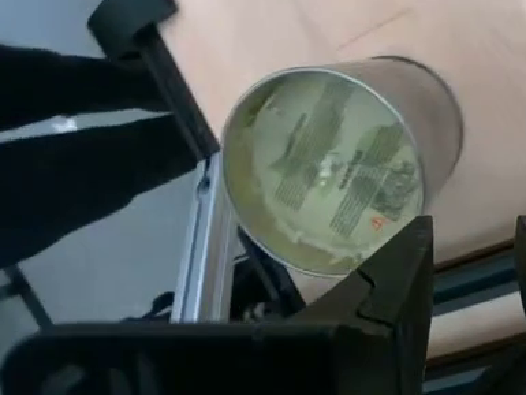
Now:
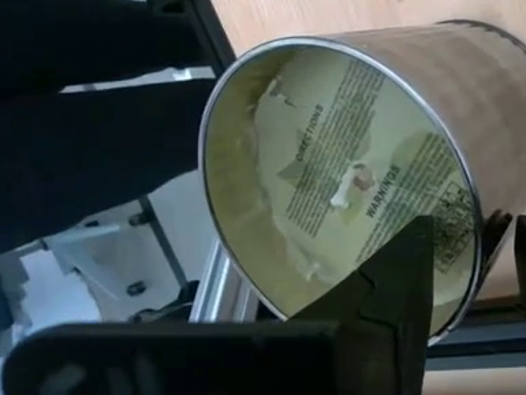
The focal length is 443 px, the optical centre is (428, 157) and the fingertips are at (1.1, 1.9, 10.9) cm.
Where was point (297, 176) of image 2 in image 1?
[284, 167]
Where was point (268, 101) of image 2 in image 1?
[265, 113]
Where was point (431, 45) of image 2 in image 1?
[382, 70]
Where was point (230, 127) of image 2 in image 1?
[240, 134]
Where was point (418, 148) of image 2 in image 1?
[375, 137]
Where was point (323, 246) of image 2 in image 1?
[305, 217]
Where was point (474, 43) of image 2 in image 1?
[405, 70]
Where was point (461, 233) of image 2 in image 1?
[407, 190]
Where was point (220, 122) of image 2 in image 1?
[235, 127]
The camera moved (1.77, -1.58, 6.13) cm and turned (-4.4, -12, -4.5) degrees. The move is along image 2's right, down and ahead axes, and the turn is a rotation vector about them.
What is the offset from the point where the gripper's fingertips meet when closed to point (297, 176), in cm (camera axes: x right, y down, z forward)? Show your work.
Match in image 1: (284, 167)
Lens distortion: small
Corrected for the turn = (284, 167) rotated by (4.4, 12, 4.5) degrees = (382, 126)
Disparity in x = 382 − 297 = 85 px
Pixels from centre = 382 − 428 = -46 px
Depth = (focal length × move right − pixels from centre × move ahead) / disparity = (443 × 1.77 − (-46) × 6.13) / 85 = (784.11 − (-281.98)) / 85 = 1066.09 / 85 = 12.5 cm
Right of the camera = (x − centre x) × depth / focal length = (297 − 428) × 12.5 / 443 = -3.7 cm
Down from the camera = (y − centre y) × depth / focal length = (176 − 157) × 12.5 / 443 = 0.5 cm
From the fingertips = (right, down, depth) − fingertips = (-3.7, 0.5, 12.5) − (1.1, 1.9, 10.9) = (-4.8, -1.4, 1.6) cm
Between the fingers? no
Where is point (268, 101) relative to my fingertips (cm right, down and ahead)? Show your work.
Match in image 1: (265, 113)
Lens distortion: small
Corrected for the turn = (265, 113) rotated by (4.4, 12, 4.5) degrees = (368, 73)
Disparity in x = 368 − 268 = 100 px
Pixels from centre = 368 − 428 = -60 px
Depth = (focal length × move right − pixels from centre × move ahead) / disparity = (443 × 1.77 − (-60) × 6.13) / 100 = (784.11 − (-367.8)) / 100 = 1151.91 / 100 = 11.5 cm
Right of the camera = (x − centre x) × depth / focal length = (268 − 428) × 11.5 / 443 = -4.2 cm
Down from the camera = (y − centre y) × depth / focal length = (101 − 157) × 11.5 / 443 = -1.5 cm
From the fingertips = (right, down, depth) − fingertips = (-4.2, -1.5, 11.5) − (1.1, 1.9, 10.9) = (-5.3, -3.4, 0.6) cm
Between the fingers? no
